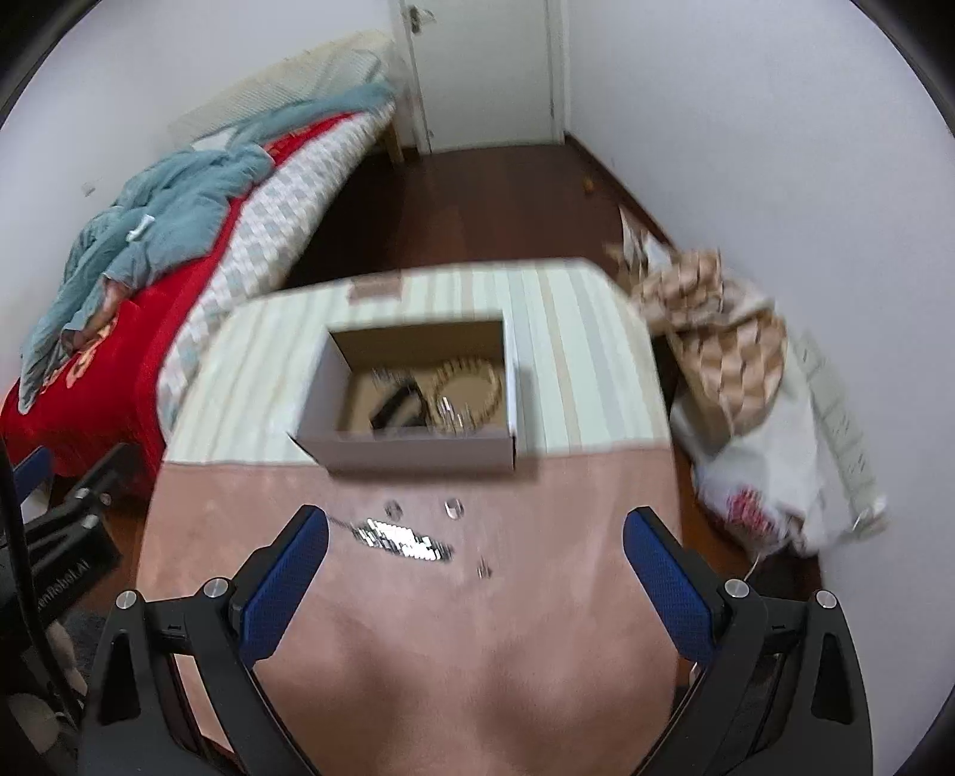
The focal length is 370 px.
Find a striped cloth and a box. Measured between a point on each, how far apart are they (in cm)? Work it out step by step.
Striped cloth: at (588, 386), depth ≈ 35.5 cm
Box: at (339, 368), depth ≈ 36.1 cm
Offset across the image ≈ 25.3 cm
Depth offset = 36.1 - 35.5 = 0.6 cm
Distance = √(offset across the image² + depth offset²) = √(25.3² + 0.6²) = 25.3 cm
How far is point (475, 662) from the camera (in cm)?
23.2
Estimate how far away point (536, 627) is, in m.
0.243
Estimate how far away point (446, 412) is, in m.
0.353
